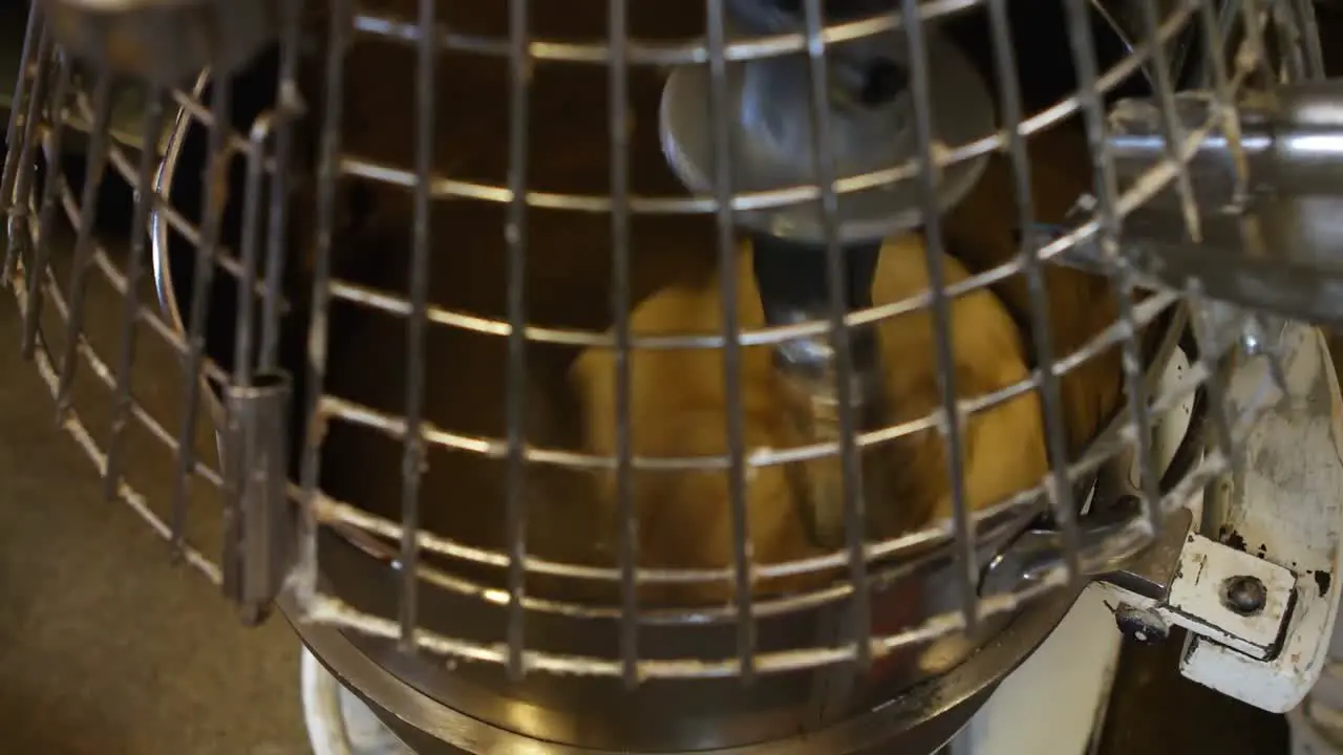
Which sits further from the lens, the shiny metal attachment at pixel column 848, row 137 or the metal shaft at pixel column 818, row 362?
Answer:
The metal shaft
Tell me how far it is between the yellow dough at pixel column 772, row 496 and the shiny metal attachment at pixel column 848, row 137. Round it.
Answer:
Roughly 28 centimeters
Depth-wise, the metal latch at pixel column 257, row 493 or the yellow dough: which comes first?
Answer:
The metal latch
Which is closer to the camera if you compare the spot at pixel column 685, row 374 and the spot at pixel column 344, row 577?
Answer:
The spot at pixel column 344, row 577
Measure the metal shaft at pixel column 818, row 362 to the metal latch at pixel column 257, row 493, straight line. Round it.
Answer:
Roughly 41 centimeters
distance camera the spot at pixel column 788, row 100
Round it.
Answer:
Roughly 91 centimeters
